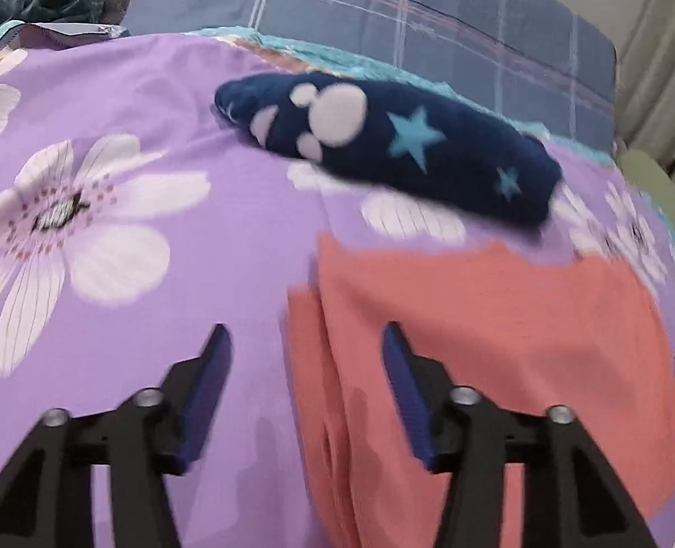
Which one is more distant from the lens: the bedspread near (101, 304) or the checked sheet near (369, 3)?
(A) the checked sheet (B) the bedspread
(A)
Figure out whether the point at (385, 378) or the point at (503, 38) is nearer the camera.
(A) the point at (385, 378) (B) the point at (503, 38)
(A)
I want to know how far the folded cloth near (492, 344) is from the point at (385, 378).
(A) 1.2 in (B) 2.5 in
(B)
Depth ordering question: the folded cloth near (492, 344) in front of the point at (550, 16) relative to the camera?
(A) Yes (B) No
(A)
